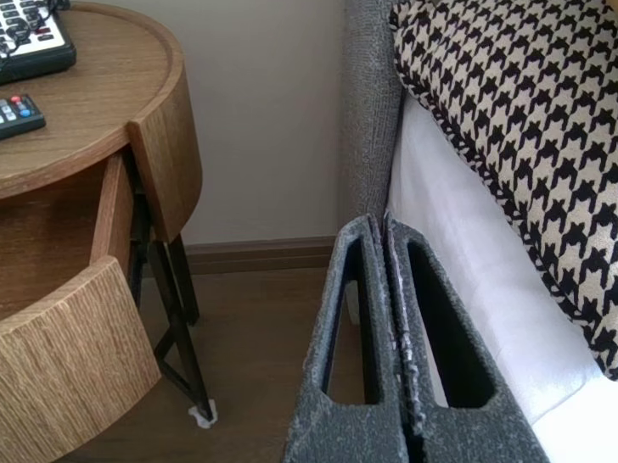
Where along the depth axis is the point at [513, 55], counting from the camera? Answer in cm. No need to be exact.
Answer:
about 41 centimetres
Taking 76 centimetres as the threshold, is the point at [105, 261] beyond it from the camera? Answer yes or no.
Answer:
no
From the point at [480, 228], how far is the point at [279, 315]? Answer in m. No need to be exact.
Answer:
about 0.70 metres
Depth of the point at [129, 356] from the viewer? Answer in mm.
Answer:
about 429 millimetres
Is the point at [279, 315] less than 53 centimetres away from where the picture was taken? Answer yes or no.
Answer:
no
